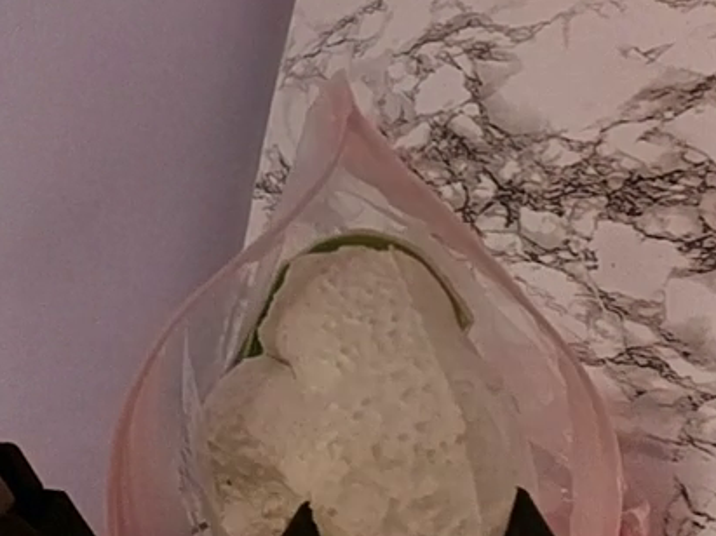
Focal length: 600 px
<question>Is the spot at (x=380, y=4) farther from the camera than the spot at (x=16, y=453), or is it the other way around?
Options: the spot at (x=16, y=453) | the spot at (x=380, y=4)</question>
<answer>the spot at (x=380, y=4)</answer>
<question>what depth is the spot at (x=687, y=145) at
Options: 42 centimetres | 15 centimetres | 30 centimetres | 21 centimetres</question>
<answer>30 centimetres</answer>
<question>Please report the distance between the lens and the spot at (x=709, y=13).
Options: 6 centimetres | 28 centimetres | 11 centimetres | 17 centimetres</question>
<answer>28 centimetres</answer>
